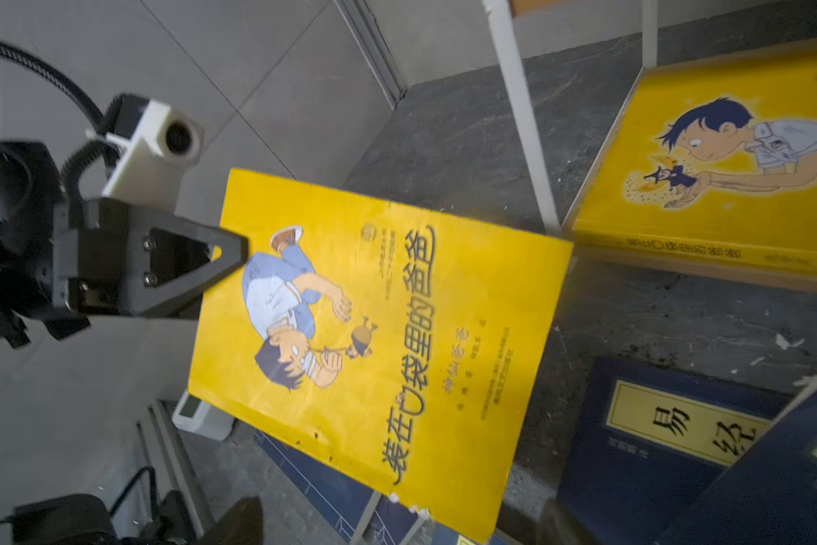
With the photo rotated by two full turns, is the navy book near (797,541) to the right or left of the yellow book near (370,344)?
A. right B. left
A
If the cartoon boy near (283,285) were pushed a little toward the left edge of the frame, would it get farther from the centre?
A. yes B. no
A
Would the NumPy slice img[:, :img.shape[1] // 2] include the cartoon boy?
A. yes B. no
A
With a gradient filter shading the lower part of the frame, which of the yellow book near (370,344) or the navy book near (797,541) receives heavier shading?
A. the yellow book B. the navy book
B
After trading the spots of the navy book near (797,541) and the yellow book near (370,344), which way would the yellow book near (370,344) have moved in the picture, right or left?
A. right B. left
A
